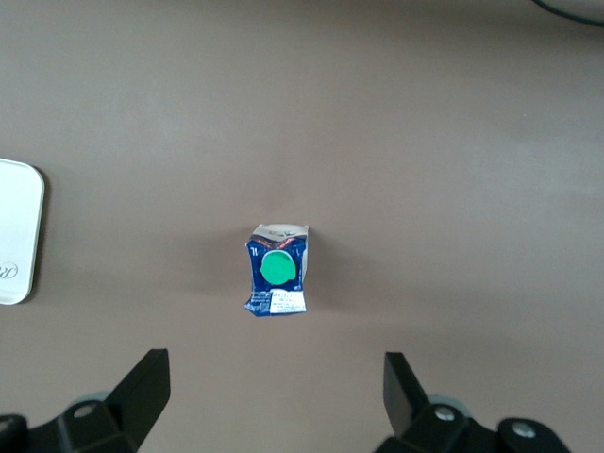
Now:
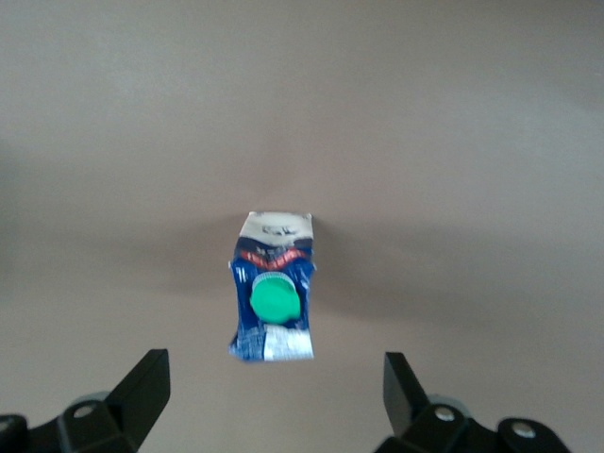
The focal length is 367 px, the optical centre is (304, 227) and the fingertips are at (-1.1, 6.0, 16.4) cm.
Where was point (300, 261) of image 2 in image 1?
[296, 243]
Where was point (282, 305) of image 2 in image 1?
[283, 272]
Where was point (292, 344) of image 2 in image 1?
[290, 303]
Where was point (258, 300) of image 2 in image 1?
[265, 269]
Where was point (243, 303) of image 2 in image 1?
[255, 271]
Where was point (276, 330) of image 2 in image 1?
[279, 293]
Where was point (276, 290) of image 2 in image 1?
[278, 260]
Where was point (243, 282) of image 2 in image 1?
[256, 256]
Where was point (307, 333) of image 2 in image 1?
[301, 294]
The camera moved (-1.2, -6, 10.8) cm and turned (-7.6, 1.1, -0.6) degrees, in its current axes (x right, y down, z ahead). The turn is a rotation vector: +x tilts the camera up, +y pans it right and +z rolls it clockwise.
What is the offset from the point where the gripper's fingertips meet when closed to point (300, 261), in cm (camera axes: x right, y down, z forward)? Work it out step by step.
Same point in image 1: (296, 243)
Lens distortion: small
Without the rotation = (296, 243) rotated by (7.6, -1.1, 0.6) degrees = (289, 194)
Shift in y = 194 − 261 = -67 px
Pixels from centre = 194 − 227 = -33 px
Depth = (focal length × move down − pixels from centre × move ahead) ÷ shift = (367 × (-6) − (-33) × 10.8) ÷ (-67) = (-2202 − (-356.4)) ÷ (-67) = -1845.6 ÷ (-67) = 27.5 cm
Right of the camera = (x − centre x) × depth ÷ focal length = (300 − 304) × 27.5 ÷ 367 = -0.3 cm
Down from the camera = (y − centre y) × depth ÷ focal length = (261 − 227) × 27.5 ÷ 367 = 2.5 cm
Offset = (right, down, depth) − fingertips = (-0.3, 2.5, 27.5) − (-1.1, 6.0, 16.4) = (0.8, -3.5, 11.1) cm
Between the fingers? no
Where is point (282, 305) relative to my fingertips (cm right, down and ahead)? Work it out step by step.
Same point in image 1: (283, 272)
Lens distortion: small
Without the rotation = (283, 272) rotated by (7.6, -1.1, 0.6) degrees = (276, 223)
Shift in y = 223 − 305 = -82 px
Pixels from centre = 223 − 227 = -4 px
Depth = (focal length × move down − pixels from centre × move ahead) ÷ shift = (367 × (-6) − (-4) × 10.8) ÷ (-82) = (-2202 − (-43.2)) ÷ (-82) = -2158.8 ÷ (-82) = 26.3 cm
Right of the camera = (x − centre x) × depth ÷ focal length = (282 − 304) × 26.3 ÷ 367 = -1.6 cm
Down from the camera = (y − centre y) × depth ÷ focal length = (305 − 227) × 26.3 ÷ 367 = 5.6 cm
Offset = (right, down, depth) − fingertips = (-1.6, 5.6, 26.3) − (-1.1, 6.0, 16.4) = (-0.5, -0.4, 9.9) cm
Between the fingers? no
